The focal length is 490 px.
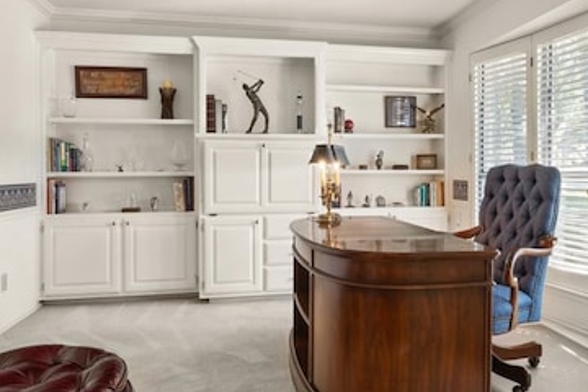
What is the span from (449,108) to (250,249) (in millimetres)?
2394

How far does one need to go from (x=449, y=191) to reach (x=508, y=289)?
7.65 ft

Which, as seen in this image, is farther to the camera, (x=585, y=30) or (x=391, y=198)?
(x=391, y=198)

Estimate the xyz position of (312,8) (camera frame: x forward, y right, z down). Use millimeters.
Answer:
(4371, 174, -1679)

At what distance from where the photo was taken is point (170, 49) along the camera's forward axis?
4395mm

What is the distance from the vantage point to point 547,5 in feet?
10.9

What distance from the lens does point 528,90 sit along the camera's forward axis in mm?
3833

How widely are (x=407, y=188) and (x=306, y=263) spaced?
2.94 meters

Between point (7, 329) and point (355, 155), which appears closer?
point (7, 329)

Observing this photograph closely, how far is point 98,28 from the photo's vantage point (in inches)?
179

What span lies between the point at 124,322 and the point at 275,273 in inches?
51.3

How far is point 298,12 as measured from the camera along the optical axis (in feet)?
14.6

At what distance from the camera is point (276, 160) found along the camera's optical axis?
14.6 feet

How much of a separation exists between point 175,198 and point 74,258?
3.20 ft

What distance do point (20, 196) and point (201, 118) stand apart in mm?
1550

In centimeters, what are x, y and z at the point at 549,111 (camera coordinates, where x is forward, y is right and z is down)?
(364, 194, -64)

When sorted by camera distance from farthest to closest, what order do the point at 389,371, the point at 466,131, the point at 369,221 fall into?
1. the point at 466,131
2. the point at 369,221
3. the point at 389,371

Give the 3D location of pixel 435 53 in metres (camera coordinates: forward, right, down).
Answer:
(4.77, 1.40, -1.41)

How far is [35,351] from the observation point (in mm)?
2171

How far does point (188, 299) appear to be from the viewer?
4473 millimetres

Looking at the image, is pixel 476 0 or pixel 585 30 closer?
pixel 585 30

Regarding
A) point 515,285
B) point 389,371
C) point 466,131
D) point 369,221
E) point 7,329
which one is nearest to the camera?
point 389,371

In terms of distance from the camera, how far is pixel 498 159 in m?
4.19
